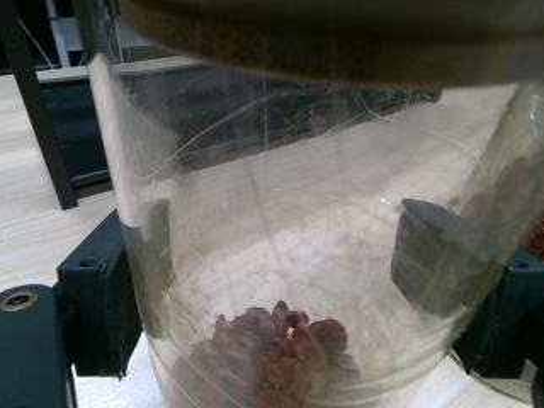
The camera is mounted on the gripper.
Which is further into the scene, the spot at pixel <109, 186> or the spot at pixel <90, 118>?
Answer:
The spot at pixel <90, 118>.
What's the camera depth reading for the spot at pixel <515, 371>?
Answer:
Approx. 7.7 centimeters.
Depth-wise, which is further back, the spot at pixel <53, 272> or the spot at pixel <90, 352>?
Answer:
The spot at pixel <53, 272>.
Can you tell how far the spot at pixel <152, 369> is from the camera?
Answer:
Approx. 15.5 centimeters.
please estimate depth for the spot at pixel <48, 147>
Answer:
Approx. 20.4 centimeters.
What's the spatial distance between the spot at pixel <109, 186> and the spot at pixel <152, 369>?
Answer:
Approx. 14.1 centimeters.
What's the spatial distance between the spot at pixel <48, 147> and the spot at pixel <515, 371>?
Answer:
Approx. 22.9 centimeters.
